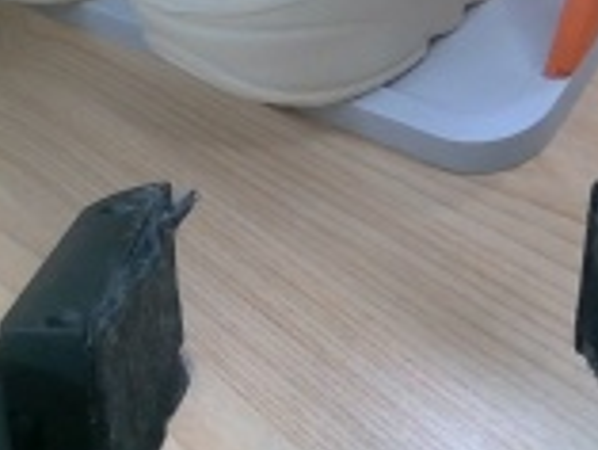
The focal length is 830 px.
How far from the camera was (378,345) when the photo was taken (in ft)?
0.627

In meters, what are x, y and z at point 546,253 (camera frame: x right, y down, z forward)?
(0.059, 0.007, 0.195)

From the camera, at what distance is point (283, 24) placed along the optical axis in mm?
196

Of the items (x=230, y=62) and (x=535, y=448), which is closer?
(x=535, y=448)

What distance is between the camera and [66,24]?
28.7 cm

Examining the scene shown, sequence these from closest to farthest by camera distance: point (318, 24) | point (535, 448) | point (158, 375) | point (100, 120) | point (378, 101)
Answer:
point (158, 375)
point (535, 448)
point (318, 24)
point (378, 101)
point (100, 120)

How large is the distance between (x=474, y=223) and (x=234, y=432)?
0.251ft

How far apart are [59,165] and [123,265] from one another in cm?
17.6

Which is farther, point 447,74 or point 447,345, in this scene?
point 447,74

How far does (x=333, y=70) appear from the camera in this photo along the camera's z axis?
207 mm

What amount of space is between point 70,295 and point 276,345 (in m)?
0.124

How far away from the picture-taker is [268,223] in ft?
0.717

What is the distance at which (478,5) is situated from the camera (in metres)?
0.231

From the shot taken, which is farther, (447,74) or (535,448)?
(447,74)

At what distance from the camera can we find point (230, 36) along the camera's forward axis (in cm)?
20.0

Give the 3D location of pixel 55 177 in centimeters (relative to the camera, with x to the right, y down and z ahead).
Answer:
(-7.2, -1.4, 24.6)

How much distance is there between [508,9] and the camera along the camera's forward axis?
0.228 m

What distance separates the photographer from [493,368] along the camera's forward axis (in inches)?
7.15

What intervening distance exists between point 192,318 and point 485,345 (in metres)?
0.071

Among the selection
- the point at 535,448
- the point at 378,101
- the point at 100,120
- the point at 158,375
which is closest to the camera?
the point at 158,375

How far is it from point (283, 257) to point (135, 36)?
101 mm

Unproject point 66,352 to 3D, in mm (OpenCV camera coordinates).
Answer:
(-20, 11, 71)

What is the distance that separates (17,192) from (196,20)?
0.084m
